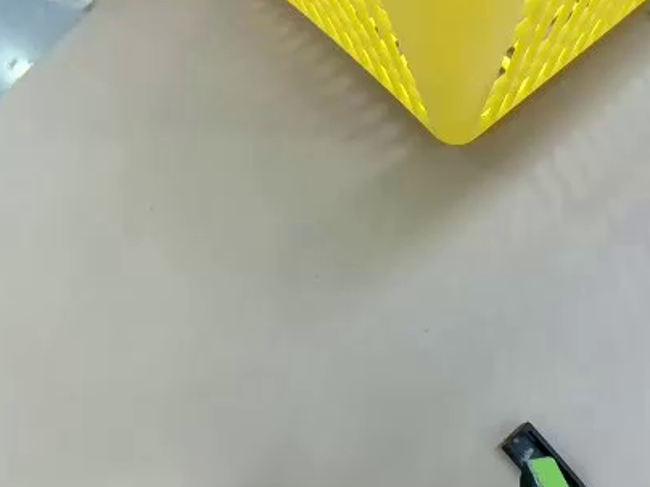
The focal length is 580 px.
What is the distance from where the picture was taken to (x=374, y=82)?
10.80 inches

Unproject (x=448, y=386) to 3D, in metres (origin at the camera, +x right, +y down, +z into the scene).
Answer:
(0.052, 0.059, 0.234)

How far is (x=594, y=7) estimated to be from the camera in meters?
0.196

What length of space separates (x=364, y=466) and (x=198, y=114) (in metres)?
0.188

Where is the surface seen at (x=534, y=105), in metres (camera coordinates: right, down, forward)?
(0.098, -0.066, 0.257)

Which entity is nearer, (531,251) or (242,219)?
(531,251)

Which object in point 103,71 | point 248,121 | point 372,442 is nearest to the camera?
point 372,442

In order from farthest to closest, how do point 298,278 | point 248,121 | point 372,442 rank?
point 248,121, point 298,278, point 372,442

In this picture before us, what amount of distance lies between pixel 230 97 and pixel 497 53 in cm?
16.0

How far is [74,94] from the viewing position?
0.311 metres

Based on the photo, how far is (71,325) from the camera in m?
0.275

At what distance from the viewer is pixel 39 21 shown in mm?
1568

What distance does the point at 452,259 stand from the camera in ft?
0.809

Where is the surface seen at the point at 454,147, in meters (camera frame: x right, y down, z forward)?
(0.059, -0.044, 0.259)

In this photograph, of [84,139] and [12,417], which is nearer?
[12,417]

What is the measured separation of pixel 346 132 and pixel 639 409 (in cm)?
18.1

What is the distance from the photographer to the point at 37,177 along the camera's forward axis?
302 mm

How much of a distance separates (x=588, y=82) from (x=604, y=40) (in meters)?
0.028

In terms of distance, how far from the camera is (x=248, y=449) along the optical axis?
24.3 centimetres

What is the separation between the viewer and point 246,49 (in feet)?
0.962

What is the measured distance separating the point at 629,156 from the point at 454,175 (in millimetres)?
84

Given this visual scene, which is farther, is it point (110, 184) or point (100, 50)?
point (100, 50)

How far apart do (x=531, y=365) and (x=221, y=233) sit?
152 millimetres
